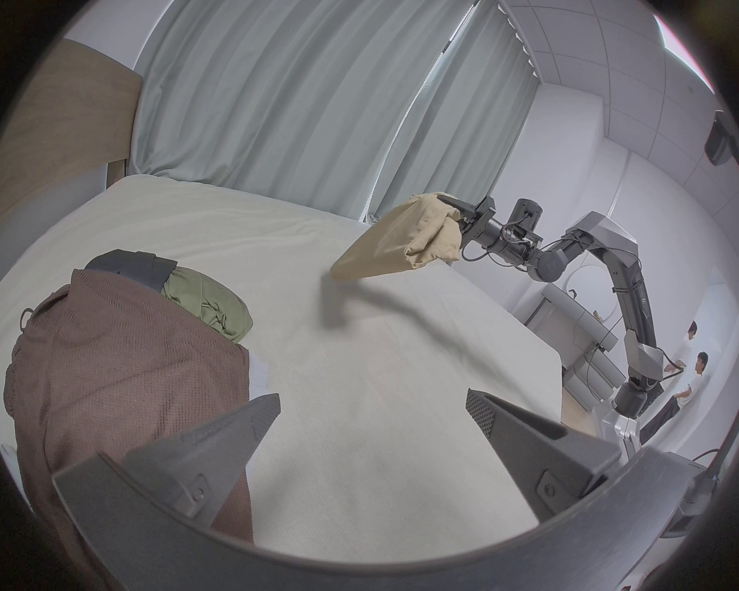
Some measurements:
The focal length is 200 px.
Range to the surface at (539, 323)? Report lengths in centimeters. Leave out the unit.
193.1
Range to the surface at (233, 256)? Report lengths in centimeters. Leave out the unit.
36.4
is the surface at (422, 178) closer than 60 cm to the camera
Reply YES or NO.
NO
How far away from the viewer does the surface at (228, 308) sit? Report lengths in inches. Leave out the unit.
8.8
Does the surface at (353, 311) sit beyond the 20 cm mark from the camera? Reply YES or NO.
YES
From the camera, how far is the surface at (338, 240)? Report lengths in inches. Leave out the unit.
29.8
